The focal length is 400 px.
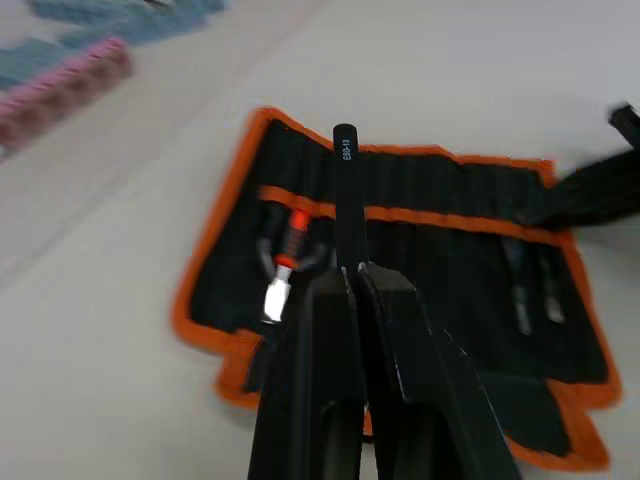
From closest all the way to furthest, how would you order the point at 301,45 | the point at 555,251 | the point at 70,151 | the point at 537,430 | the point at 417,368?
the point at 417,368 → the point at 537,430 → the point at 555,251 → the point at 70,151 → the point at 301,45

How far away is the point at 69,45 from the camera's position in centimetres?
36.4

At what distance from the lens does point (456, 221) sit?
8.86 inches

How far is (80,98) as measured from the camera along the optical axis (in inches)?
12.04

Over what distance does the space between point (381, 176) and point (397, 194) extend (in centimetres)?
1.9

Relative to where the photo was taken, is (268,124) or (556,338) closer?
(556,338)

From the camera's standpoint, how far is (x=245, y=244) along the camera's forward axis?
0.215 metres

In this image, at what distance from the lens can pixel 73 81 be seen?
29.9cm

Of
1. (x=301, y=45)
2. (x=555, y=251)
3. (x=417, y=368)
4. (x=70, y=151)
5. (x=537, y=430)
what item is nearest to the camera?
(x=417, y=368)

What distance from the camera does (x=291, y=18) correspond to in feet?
1.404

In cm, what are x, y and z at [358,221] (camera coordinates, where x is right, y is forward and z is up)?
(1.2, 11.9, 0.5)

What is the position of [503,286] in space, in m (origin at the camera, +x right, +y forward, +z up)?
(0.096, 0.202, -0.025)

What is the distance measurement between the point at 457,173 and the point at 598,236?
88 millimetres

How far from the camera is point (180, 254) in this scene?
21.8 centimetres

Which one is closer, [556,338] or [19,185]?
[556,338]

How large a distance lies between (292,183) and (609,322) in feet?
0.595

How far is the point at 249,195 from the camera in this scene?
9.21 inches

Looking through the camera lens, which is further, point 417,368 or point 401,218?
point 401,218

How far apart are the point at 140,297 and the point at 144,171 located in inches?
4.09

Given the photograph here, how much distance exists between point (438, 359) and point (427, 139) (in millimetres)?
240

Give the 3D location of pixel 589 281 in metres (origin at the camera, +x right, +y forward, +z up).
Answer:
(0.142, 0.204, -0.023)

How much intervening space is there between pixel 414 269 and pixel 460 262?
26 mm

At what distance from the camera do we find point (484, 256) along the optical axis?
0.212 m
